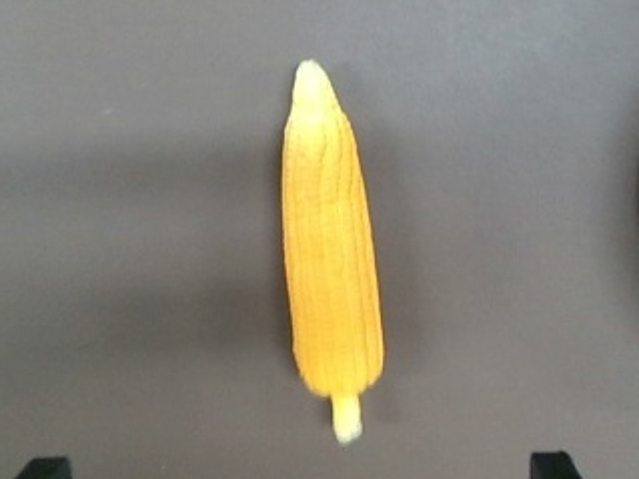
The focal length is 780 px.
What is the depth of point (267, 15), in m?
0.428
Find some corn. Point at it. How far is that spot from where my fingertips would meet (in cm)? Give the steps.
Where the fingertips would meet: at (304, 465), depth ~ 16.4 cm
Corn: at (331, 265), depth ~ 40.5 cm
Ahead = object depth - fingertip depth = 40.5 - 16.4 = 24.1 cm
Right of the fingertips ~ -0.2 cm
Down from the fingertips ~ -1.7 cm
Distance = sqrt(ahead**2 + right**2 + down**2) = sqrt(24.1**2 + (-0.2)**2 + (-1.7)**2) = 24.2 cm
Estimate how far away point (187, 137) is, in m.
0.437
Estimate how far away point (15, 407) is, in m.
0.457
